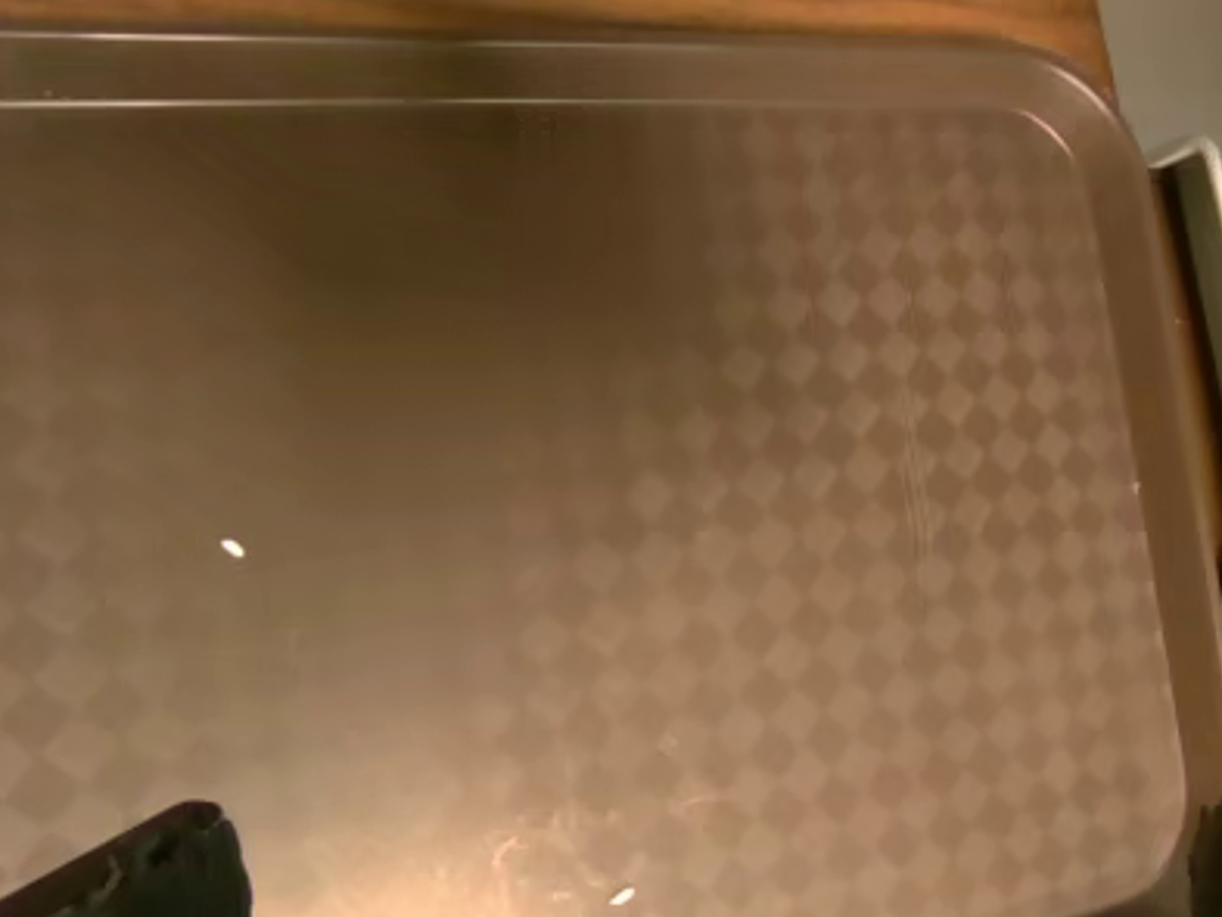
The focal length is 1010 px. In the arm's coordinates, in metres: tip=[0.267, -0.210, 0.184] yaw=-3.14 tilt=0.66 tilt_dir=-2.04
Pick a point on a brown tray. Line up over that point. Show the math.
Brown tray: at (464, 452)
Where the gripper would land: (474, 697)
Gap right in the picture ≈ -0.006 m
Gap up in the picture ≈ 0.066 m
Picture right, in the arm's axes = (cos(yaw), sin(yaw)) = (cos(-3.14), sin(-3.14)) = (-1.000, -0.002)
Picture up, in the arm's axes = (-sin(yaw), cos(yaw)) = (0.002, -1.000)
Move = gap right × picture right + gap up × picture up = -0.006 × (-1.000, -0.002) + 0.066 × (0.002, -1.000) = (0.006, -0.066) m
Goal = tip + move = (0.267, -0.210) + (0.006, -0.066) = (0.273, -0.276) m
Distance to move = √(0.006² + (-0.066)²) = 0.066 m
Lined up before moving (within 0.02 m)? 0.066 ≥ 0.02, so no
